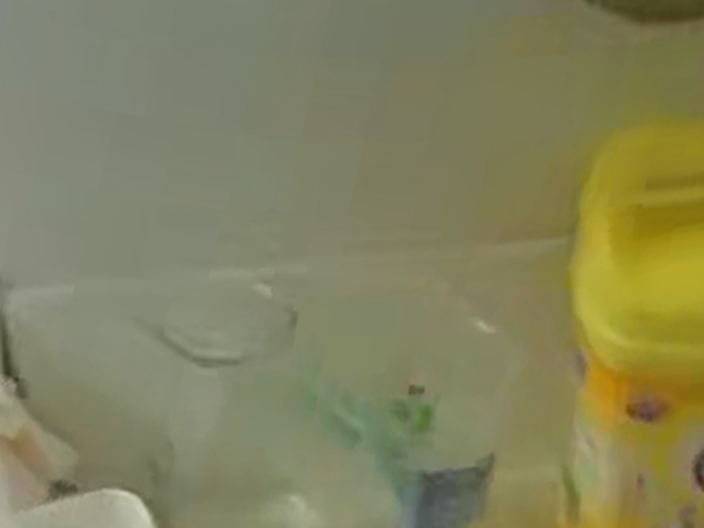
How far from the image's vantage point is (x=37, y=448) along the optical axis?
688 millimetres

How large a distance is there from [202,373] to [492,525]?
0.158 metres

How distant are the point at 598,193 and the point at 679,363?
0.078 metres

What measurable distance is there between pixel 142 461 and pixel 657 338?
0.279 metres

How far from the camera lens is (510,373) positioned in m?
0.662

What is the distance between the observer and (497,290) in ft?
2.112

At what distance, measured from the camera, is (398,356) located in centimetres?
66.0

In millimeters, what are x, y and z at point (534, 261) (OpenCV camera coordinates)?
(82, -1, 637)

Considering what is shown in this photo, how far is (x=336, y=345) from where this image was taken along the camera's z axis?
2.141ft

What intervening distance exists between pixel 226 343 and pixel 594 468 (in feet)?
0.572

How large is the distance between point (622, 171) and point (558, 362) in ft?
0.362

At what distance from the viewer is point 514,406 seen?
668 mm

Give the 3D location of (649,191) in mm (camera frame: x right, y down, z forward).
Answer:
(123, -30, 588)

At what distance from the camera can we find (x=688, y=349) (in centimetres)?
56.4

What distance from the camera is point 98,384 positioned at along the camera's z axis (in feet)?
2.229

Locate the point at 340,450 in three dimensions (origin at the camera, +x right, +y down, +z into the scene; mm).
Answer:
(-6, 91, 691)

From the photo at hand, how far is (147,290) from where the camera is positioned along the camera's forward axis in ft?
2.098
